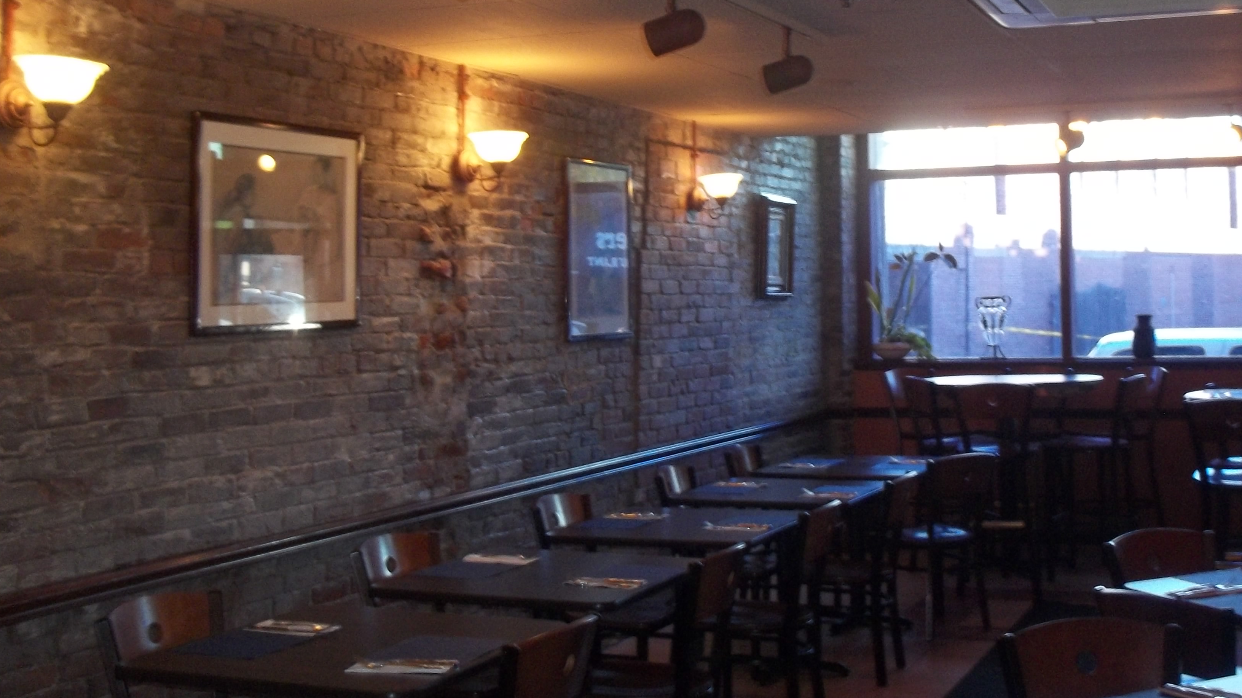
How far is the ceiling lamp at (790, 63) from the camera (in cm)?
507.4
